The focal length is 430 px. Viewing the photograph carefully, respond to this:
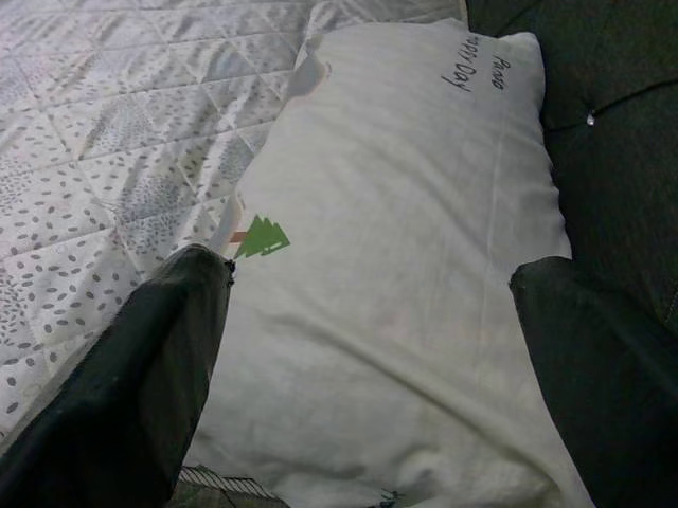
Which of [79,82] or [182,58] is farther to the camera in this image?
[182,58]

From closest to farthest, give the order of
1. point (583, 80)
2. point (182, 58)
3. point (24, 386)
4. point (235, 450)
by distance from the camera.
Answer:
point (235, 450) → point (24, 386) → point (583, 80) → point (182, 58)

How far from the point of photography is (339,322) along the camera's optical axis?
27.5cm

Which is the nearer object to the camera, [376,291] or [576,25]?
[376,291]

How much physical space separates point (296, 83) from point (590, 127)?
0.315 meters

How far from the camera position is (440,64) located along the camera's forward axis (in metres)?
0.441

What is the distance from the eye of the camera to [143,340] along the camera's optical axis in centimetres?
6.2

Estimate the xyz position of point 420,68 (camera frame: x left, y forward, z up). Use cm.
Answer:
(-8.1, 43.0, 18.2)

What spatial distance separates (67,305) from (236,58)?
44.2 cm

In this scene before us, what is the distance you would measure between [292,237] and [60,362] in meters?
0.225

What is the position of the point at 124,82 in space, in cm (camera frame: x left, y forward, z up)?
(28.1, 56.4, 22.1)

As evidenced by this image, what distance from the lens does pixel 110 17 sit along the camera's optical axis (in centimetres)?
63.8

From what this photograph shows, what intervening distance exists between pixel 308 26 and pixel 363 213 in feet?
1.898

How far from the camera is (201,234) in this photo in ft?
1.519

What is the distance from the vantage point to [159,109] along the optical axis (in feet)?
1.805

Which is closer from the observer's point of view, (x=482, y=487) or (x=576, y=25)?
(x=482, y=487)

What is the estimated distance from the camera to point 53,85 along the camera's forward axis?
20.91 inches

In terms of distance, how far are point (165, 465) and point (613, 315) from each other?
76mm

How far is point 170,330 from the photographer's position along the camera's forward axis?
0.066 meters

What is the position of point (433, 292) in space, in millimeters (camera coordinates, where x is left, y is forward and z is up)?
(-62, 285, -28)

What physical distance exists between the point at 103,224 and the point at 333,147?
0.254 metres

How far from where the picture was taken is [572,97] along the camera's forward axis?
1.550 ft

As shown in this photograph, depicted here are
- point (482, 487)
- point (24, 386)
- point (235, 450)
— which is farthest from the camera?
point (24, 386)
